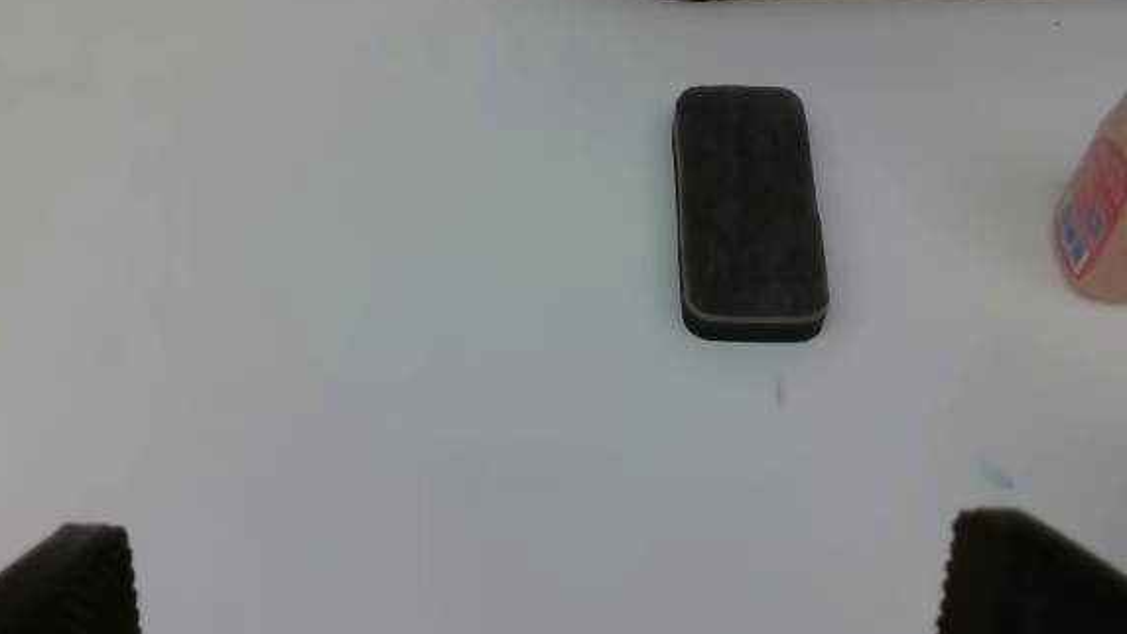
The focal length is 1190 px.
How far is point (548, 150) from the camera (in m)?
0.477
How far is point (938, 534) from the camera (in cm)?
11.3
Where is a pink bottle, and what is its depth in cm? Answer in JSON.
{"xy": [1096, 207], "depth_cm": 41.0}
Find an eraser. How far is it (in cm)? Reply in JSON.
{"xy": [753, 211], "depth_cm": 43.8}
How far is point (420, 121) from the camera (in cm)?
48.8
